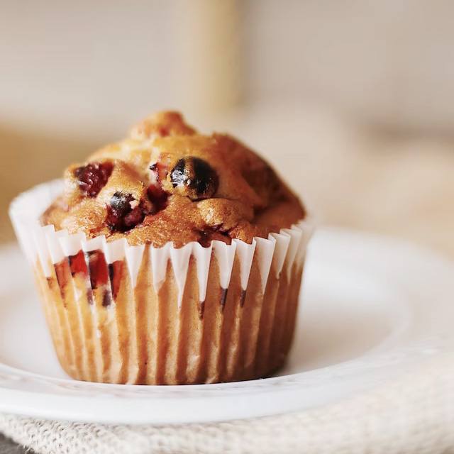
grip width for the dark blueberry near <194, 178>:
0.01 m
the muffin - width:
0.07 m
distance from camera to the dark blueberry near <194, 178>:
0.21 m
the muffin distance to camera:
0.20 m
